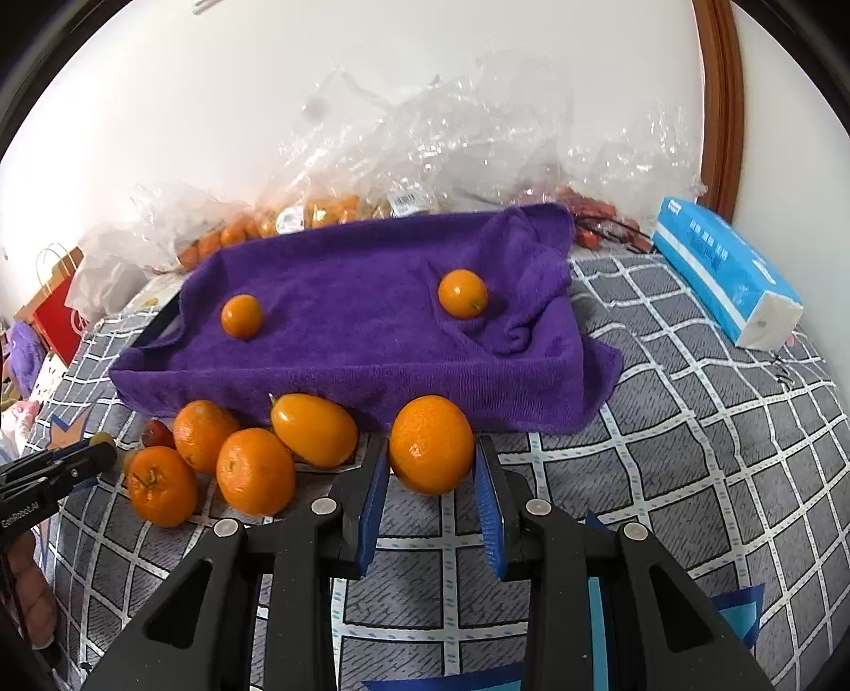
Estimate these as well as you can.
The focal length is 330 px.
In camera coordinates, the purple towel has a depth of 0.209 m.
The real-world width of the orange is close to 0.029 m.
